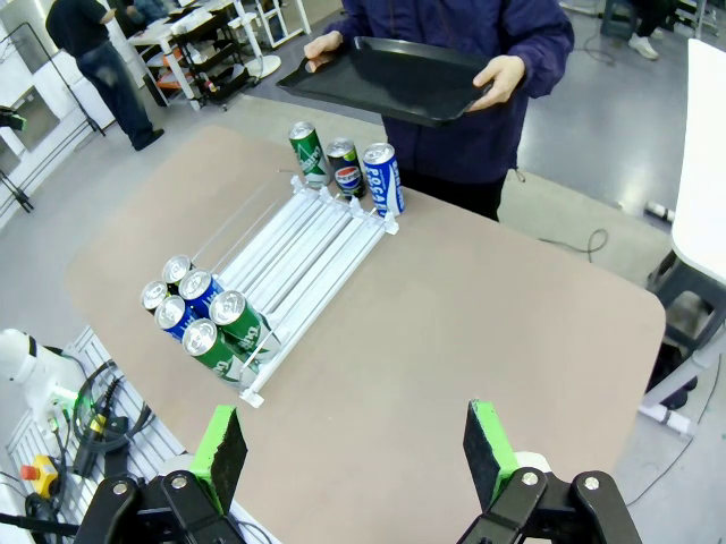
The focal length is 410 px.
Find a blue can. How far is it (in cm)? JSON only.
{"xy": [379, 158], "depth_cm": 62.1}
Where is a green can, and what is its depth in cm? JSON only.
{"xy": [303, 136], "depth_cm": 70.0}
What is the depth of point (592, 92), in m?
2.166
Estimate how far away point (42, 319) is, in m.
2.097
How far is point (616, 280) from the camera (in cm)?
56.3
